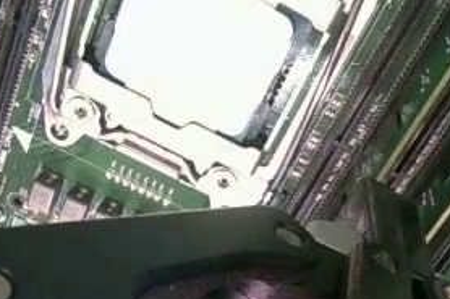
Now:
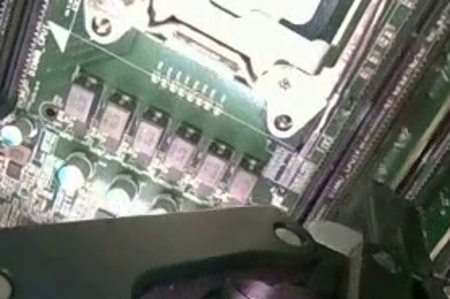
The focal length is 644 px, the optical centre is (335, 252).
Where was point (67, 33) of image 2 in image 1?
[29, 136]
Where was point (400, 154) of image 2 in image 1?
hidden
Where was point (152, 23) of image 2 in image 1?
[104, 131]
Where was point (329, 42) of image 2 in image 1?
[260, 149]
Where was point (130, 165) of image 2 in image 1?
hidden
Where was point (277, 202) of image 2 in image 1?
hidden
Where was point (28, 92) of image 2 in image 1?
out of view
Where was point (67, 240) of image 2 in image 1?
on the gripper
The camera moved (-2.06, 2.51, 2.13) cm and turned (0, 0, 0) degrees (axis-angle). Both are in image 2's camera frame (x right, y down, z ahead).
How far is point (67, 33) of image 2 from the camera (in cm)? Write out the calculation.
Match in image 1: (29, 136)
Lens distortion: small
Corrected for the turn = (29, 136) rotated by (0, 0, 0) degrees = (29, 136)
Disparity in y = 136 − 33 = 103 px
Pixels from centre = 136 − 252 = -116 px
Depth = (focal length × move down − pixels from centre × move ahead) ÷ disparity = (644 × 2.51 − (-116) × 2.13) ÷ 103 = (1616.44 − (-247.08)) ÷ 103 = 1863.52 ÷ 103 = 18.1 cm
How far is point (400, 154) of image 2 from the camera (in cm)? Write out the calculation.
Match in image 1: hidden, so can't triangulate
Depth ≈ 19.0 cm
